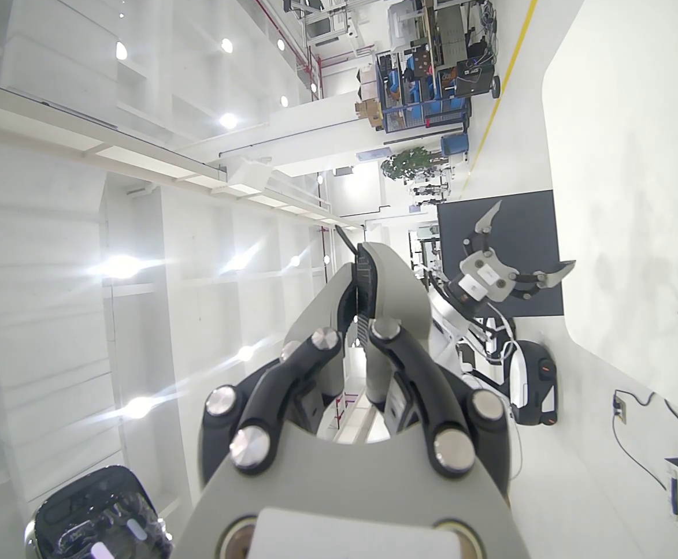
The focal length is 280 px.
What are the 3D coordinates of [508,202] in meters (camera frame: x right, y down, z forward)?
(1.031, -0.456, 1.574)

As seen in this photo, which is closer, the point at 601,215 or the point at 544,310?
the point at 601,215

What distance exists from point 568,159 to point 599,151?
0.379 feet

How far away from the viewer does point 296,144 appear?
195.36 inches

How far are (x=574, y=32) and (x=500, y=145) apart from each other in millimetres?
3542

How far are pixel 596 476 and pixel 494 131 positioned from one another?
3.693 metres

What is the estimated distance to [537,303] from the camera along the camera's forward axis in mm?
1583

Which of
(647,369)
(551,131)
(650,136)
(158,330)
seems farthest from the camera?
(158,330)

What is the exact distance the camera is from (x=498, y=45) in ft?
9.206

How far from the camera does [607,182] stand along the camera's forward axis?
399 millimetres

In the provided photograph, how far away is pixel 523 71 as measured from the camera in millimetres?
2251

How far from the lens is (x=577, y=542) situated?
1.759 m

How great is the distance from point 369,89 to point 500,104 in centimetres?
199.5

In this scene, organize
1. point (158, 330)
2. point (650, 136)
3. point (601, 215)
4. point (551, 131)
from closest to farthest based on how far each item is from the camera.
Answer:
point (650, 136)
point (601, 215)
point (551, 131)
point (158, 330)

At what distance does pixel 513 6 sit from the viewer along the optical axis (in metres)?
2.189

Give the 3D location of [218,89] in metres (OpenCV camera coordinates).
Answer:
(-2.116, -3.365, 4.592)

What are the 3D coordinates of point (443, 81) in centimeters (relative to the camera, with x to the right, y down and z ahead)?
(151.3, -281.5, 361.5)

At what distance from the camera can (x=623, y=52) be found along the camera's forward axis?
0.306m

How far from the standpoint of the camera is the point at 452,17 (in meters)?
3.109

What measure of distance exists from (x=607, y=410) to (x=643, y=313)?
1.722 metres

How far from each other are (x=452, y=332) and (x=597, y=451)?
6.714 feet

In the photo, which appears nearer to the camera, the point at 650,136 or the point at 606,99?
the point at 650,136

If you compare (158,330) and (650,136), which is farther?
(158,330)
